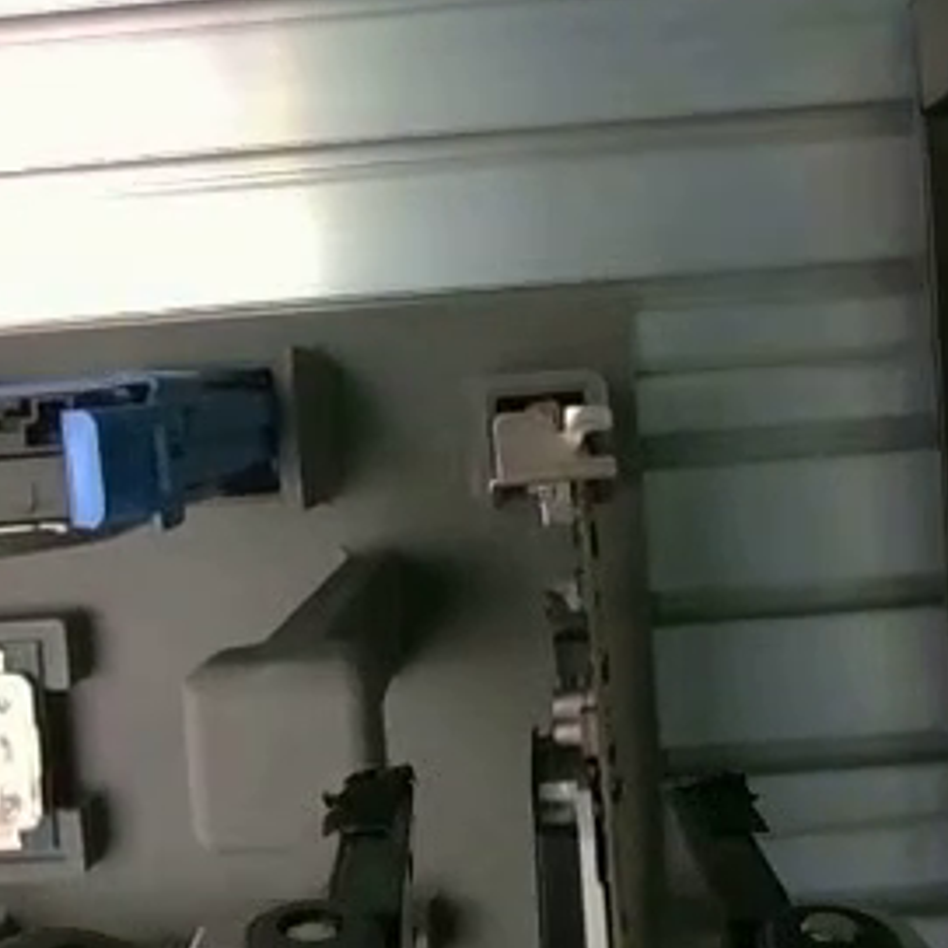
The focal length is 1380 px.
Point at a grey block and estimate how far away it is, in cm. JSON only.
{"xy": [285, 711], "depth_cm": 20.6}
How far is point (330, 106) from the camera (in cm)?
34.8
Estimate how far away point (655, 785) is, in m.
0.345
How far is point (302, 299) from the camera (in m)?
0.350
